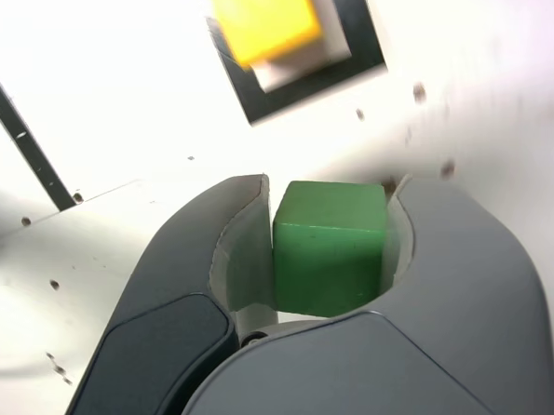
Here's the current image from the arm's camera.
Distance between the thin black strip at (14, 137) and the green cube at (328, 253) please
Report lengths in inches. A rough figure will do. Approximately 12 in.
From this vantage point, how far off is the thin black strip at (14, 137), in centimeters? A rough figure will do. Approximately 29 cm.
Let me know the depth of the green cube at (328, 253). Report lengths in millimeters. Approximately 112 mm.
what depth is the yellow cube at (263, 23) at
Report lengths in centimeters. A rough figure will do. Approximately 19 cm.
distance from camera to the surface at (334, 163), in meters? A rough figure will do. Approximately 0.26 m.
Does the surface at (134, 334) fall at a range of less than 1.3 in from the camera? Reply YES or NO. NO.
